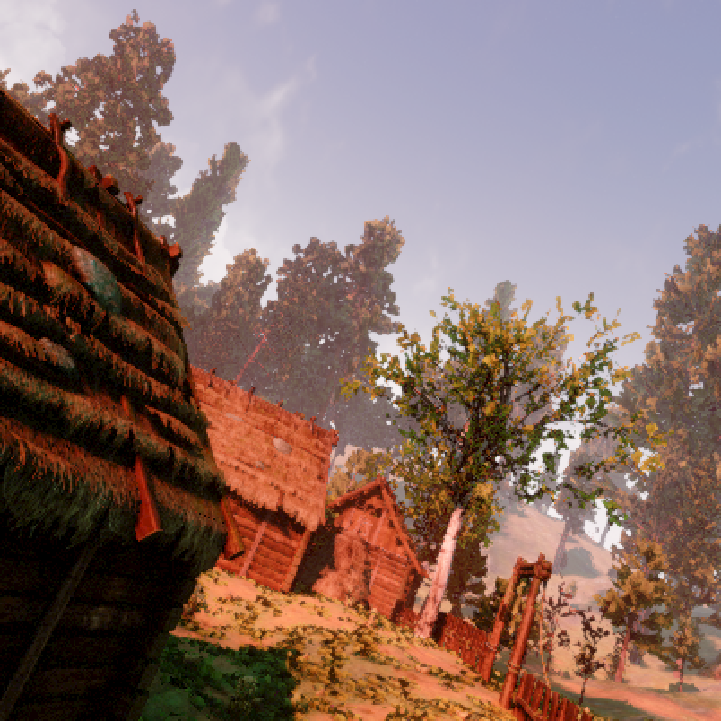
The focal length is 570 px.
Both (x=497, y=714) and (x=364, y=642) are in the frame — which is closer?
(x=497, y=714)

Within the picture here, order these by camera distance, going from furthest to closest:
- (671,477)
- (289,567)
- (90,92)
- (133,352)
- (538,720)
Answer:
(671,477), (90,92), (289,567), (538,720), (133,352)

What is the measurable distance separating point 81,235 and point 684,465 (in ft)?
278

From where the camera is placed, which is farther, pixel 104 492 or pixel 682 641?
pixel 682 641

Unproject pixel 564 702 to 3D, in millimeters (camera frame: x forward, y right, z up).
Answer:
(12660, 4165, -7018)

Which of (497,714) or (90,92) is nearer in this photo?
(497,714)

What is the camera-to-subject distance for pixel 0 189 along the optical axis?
675 centimetres

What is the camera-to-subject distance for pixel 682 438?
7990 cm

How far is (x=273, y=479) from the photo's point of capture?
26430 millimetres

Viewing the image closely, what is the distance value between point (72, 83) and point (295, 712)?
80196 millimetres

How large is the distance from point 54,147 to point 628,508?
85495mm

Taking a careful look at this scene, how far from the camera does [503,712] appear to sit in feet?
48.0

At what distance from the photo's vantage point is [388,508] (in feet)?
131

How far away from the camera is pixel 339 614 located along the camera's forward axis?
20633 millimetres

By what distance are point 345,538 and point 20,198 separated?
2373 centimetres

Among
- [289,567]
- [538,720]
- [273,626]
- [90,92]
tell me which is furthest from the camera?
[90,92]

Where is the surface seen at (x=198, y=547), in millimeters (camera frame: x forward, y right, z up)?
(8033, -2269, -2567)

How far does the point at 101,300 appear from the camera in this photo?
25.5 ft

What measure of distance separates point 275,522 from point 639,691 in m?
36.1

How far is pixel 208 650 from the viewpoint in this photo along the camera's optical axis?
51.4 ft

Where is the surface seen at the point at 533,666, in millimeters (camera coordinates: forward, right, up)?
(60474, 17006, -30196)

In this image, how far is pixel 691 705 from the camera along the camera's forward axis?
147 ft

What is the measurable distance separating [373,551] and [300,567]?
1410 cm
